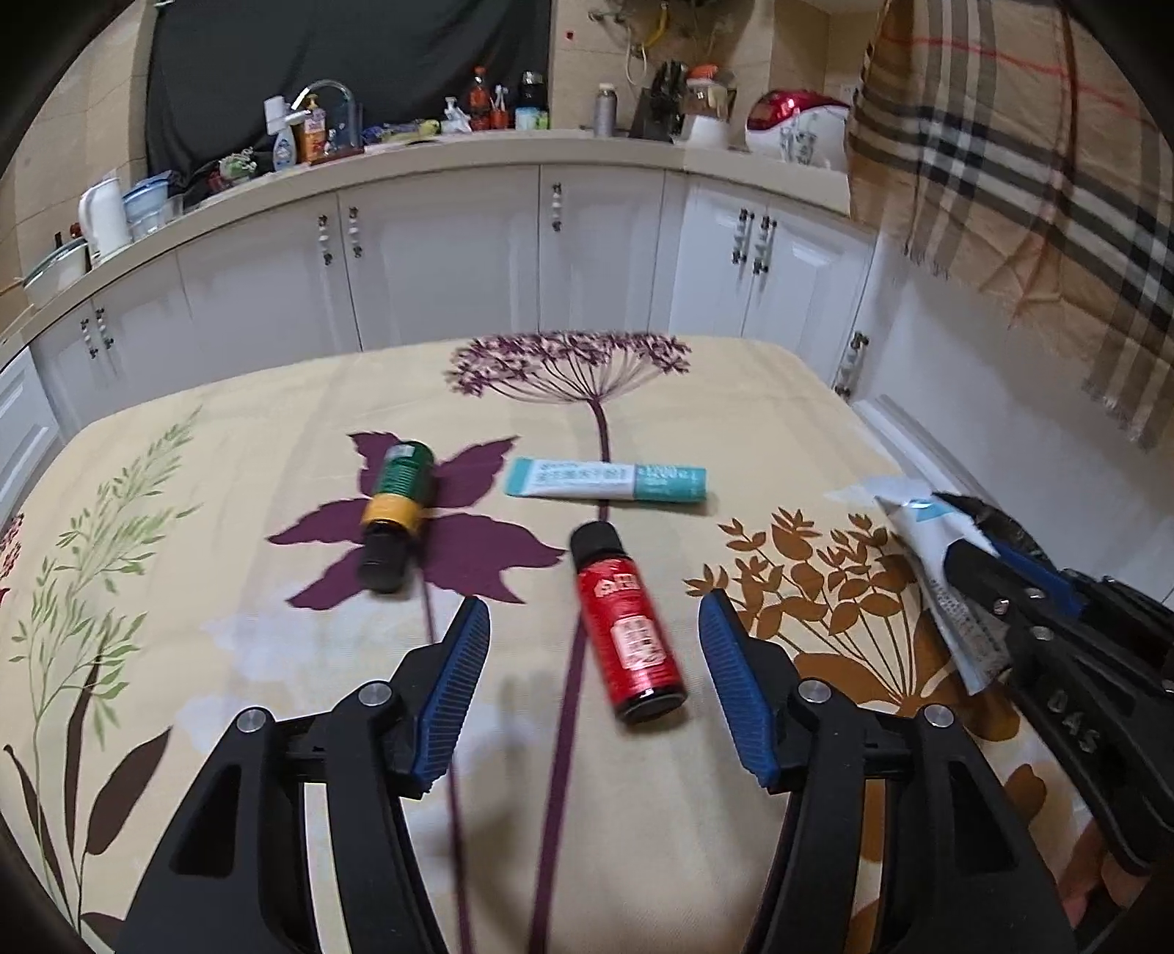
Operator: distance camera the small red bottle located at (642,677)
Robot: around 12.0cm
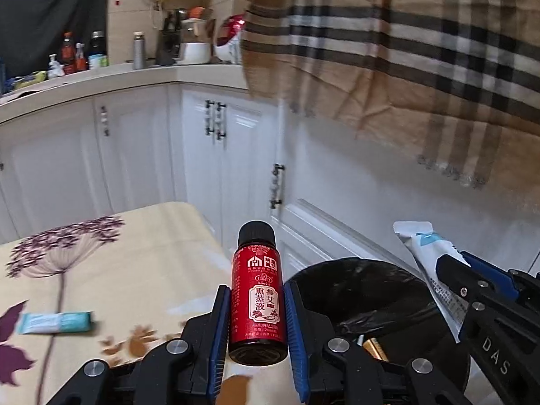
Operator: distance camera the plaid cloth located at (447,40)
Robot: around 22.1cm
